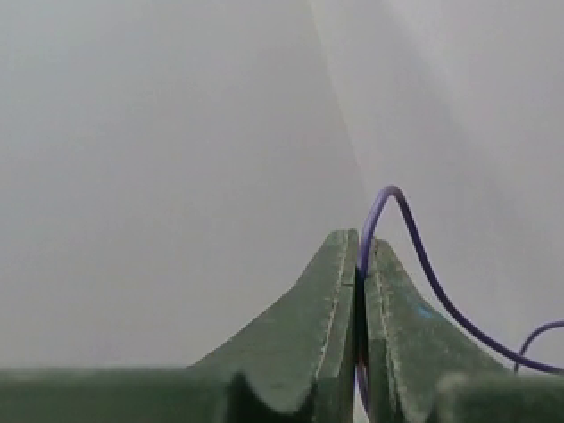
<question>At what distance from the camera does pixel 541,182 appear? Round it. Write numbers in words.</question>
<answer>eighty-seven centimetres</answer>
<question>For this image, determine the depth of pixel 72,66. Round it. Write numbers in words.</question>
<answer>seventy-seven centimetres</answer>
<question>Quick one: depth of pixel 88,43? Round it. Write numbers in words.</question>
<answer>seventy-eight centimetres</answer>
